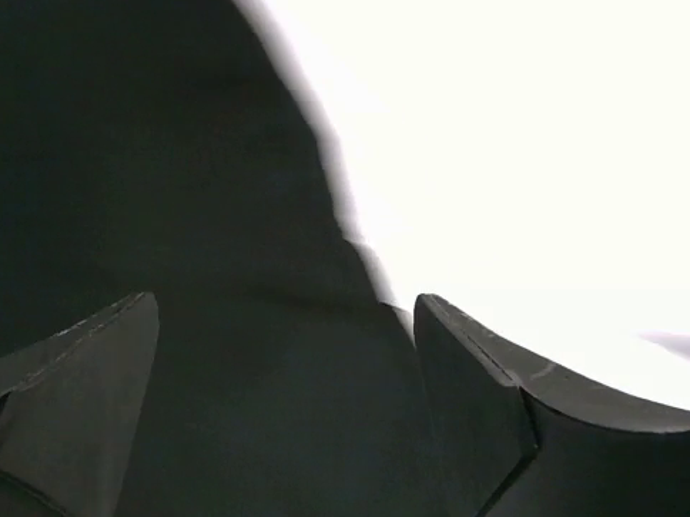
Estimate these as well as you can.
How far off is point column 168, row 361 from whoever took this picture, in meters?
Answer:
0.294 m
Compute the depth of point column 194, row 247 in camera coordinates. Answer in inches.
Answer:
12.1 in
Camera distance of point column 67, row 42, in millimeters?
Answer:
279 mm
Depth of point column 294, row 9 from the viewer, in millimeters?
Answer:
357 mm
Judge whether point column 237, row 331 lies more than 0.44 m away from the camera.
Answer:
nope
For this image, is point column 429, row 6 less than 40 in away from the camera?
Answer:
yep
